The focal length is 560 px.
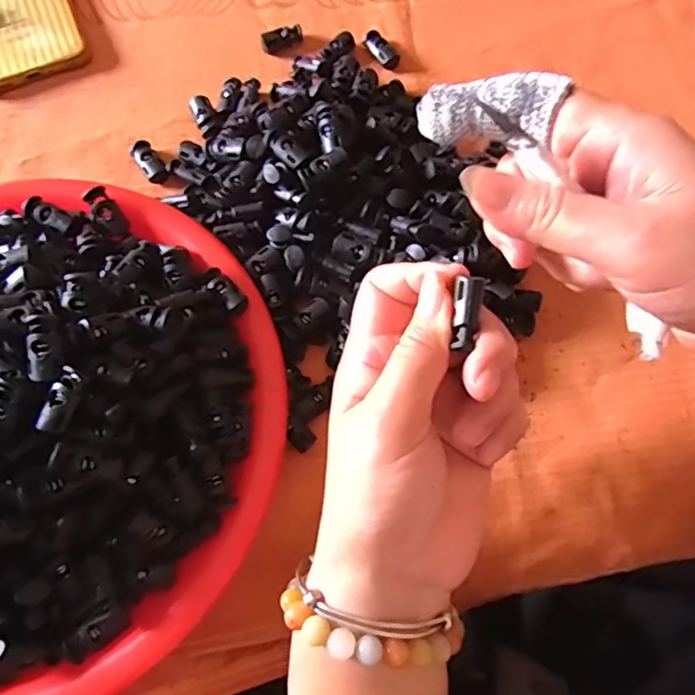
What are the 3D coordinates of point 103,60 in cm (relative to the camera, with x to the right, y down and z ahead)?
(-16.1, -18.9, 37.1)

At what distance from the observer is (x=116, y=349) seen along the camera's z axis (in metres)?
0.247

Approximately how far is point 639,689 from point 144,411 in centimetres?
30.2

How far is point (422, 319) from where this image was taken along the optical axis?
0.206 metres

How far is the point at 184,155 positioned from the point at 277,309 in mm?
122

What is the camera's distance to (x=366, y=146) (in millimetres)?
313

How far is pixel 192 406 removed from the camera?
0.829ft

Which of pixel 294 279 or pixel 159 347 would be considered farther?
pixel 294 279

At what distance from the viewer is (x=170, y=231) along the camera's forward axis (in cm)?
30.5

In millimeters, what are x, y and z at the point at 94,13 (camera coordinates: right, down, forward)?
(-173, -228, 385)

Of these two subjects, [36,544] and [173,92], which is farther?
[173,92]

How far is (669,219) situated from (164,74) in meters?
0.325

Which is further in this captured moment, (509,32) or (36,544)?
(509,32)

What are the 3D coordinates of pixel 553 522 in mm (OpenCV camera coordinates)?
(103, 87, 281)

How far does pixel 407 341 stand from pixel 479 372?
0.028 metres

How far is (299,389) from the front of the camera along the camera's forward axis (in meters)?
0.290

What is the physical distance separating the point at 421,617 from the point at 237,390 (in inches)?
4.97

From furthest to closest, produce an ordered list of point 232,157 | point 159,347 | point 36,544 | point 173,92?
point 173,92 > point 232,157 > point 159,347 > point 36,544

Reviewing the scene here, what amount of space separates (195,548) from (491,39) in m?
0.356

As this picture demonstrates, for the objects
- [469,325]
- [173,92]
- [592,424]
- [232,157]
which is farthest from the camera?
[173,92]

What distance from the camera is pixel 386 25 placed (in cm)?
37.7

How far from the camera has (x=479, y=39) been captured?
1.221 ft

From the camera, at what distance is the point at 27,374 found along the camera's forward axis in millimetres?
232
